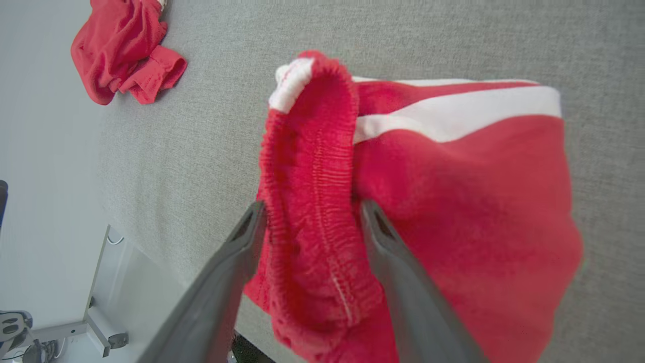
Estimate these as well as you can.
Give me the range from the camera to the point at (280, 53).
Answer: It's roughly 18.5 centimetres from the lens.
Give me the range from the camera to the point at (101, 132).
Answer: It's roughly 37.7 centimetres from the lens.
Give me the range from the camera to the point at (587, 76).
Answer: It's roughly 9.9 centimetres from the lens.
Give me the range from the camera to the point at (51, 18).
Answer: It's roughly 61.3 centimetres from the lens.
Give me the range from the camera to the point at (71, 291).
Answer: It's roughly 82.0 centimetres from the lens.
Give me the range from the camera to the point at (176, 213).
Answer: It's roughly 24.1 centimetres from the lens.
